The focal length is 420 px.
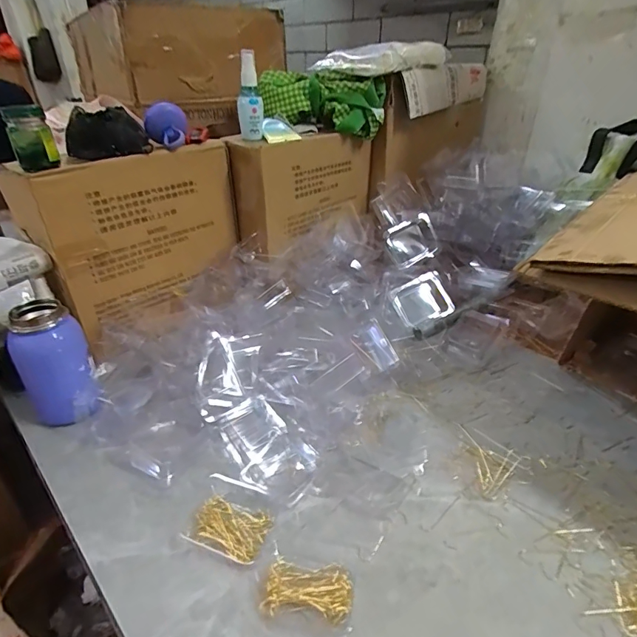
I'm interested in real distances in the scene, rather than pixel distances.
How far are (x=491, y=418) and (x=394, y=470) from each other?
0.16m

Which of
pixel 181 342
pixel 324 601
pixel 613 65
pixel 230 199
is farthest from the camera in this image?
pixel 613 65

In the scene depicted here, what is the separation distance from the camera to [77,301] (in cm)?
57.4

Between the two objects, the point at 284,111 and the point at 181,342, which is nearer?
the point at 181,342

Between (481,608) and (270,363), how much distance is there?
345mm

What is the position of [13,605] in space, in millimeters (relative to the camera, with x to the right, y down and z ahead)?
(-419, 394, 575)

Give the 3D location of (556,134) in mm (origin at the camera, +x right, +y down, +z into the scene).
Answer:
(503, -389, 887)

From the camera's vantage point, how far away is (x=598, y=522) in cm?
40.1

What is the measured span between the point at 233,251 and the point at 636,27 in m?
0.81

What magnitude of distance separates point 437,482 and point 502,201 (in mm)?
601

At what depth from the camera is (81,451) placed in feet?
1.57

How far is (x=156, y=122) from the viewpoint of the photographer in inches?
22.73

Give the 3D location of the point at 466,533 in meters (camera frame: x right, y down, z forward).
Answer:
(0.138, 0.201, 0.391)

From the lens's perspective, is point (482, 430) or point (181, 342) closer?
point (482, 430)

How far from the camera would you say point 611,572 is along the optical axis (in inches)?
14.13

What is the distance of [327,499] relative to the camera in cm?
42.1

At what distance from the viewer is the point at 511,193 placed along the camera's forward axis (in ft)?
2.67

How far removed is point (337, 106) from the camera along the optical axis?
71.7 cm

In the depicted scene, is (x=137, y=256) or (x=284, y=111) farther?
(x=284, y=111)

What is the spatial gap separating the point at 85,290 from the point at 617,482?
0.68 metres

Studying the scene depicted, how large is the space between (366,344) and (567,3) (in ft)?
2.57

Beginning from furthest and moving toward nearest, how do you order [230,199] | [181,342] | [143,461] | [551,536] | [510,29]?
[510,29]
[230,199]
[181,342]
[143,461]
[551,536]

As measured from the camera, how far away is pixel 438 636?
32.0 cm
